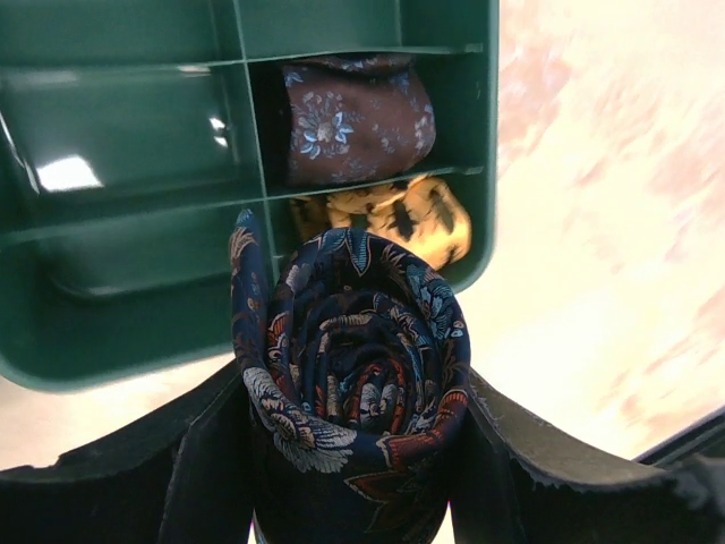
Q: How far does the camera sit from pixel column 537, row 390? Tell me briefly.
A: The z-distance from the camera to pixel column 537, row 390 is 46.1 centimeters.
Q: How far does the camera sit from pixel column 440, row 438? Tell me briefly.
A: The z-distance from the camera to pixel column 440, row 438 is 9.1 centimeters.
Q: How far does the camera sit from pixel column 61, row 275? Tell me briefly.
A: The z-distance from the camera to pixel column 61, row 275 is 26.1 centimeters.
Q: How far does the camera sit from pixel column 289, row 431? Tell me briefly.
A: The z-distance from the camera to pixel column 289, row 431 is 9.0 centimeters.
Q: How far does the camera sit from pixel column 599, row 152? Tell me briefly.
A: The z-distance from the camera to pixel column 599, row 152 is 39.4 centimeters.
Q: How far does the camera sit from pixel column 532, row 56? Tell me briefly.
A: The z-distance from the camera to pixel column 532, row 56 is 33.9 centimeters.
